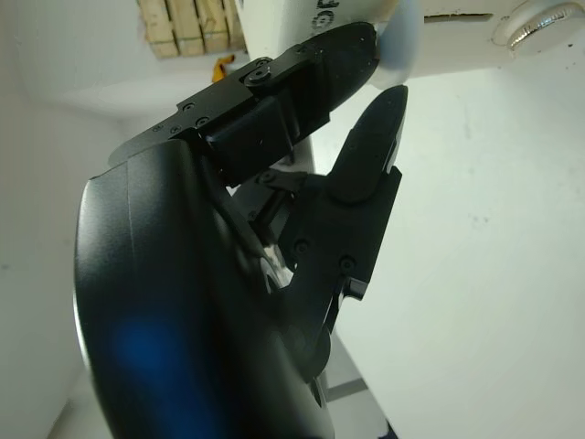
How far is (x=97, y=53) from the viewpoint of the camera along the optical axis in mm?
2314

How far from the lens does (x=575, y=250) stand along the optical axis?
0.558 ft

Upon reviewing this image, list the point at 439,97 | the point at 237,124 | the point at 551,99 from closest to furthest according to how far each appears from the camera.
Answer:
the point at 237,124 < the point at 551,99 < the point at 439,97

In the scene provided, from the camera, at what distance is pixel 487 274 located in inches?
9.39

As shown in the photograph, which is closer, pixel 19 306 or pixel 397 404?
pixel 397 404

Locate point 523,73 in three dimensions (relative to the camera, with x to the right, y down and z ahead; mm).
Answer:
(154, -90, 172)

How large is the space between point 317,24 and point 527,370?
305mm

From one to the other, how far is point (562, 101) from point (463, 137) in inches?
2.84

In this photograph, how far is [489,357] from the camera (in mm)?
259

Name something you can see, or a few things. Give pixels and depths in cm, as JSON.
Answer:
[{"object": "metal knob", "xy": [530, 23], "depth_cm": 11.1}]

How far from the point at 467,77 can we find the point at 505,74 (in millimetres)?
30

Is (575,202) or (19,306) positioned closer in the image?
(575,202)

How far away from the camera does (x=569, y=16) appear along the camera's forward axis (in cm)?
10.5

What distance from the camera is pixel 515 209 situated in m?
0.202

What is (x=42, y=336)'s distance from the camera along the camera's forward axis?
2.380 metres

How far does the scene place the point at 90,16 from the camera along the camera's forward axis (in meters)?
2.203

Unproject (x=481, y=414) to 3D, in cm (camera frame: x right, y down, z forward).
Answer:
(21.2, 21.9, 28.7)

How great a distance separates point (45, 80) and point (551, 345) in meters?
3.337
